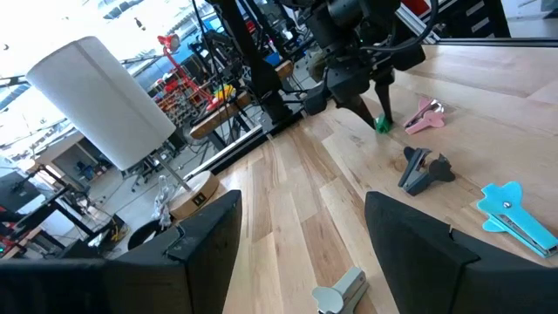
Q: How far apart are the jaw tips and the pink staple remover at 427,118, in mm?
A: 338 mm
